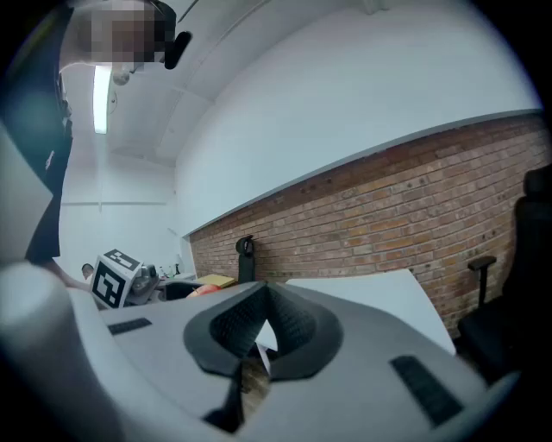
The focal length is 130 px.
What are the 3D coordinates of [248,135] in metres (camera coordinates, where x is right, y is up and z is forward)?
(-0.221, 0.712, 0.970)

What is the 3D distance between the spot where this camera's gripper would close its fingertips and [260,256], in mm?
1052

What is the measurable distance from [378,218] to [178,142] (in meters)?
2.921

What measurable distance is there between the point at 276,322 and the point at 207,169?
1.639 meters

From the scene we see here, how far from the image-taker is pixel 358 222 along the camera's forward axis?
0.686 metres

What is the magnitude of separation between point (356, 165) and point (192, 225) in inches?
75.63

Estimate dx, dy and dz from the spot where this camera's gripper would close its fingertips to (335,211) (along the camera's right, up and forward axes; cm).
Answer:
(38.0, 10.4, 65.4)

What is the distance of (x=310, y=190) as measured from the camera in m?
0.847

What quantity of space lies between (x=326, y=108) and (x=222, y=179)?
1.030 metres

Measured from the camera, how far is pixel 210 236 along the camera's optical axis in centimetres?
160.5

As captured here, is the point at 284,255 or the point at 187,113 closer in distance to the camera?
the point at 284,255

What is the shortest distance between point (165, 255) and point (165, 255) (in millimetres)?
14

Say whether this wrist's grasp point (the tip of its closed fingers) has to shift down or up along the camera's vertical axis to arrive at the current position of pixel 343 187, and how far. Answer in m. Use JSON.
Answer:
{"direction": "up", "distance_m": 0.250}

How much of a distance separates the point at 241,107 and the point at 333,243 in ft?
4.763

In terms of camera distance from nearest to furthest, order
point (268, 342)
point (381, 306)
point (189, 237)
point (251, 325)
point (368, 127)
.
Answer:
point (251, 325) < point (381, 306) < point (268, 342) < point (368, 127) < point (189, 237)

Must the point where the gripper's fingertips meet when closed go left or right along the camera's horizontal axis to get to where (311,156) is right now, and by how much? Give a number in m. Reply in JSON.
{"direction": "right", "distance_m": 0.217}

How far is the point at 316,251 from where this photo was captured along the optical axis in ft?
2.752

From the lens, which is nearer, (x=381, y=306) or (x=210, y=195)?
(x=381, y=306)

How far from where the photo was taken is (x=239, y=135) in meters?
1.039

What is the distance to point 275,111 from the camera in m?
0.814

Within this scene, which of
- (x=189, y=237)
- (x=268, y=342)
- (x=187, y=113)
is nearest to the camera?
(x=268, y=342)

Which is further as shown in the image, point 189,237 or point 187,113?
point 189,237

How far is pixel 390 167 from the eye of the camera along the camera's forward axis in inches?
22.11

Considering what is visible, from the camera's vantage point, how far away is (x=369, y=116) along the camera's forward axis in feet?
1.601

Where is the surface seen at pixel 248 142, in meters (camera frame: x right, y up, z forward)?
(-0.217, 0.636, 0.972)

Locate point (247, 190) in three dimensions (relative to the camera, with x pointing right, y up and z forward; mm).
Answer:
(-212, 233, 991)

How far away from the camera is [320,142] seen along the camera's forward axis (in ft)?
2.157
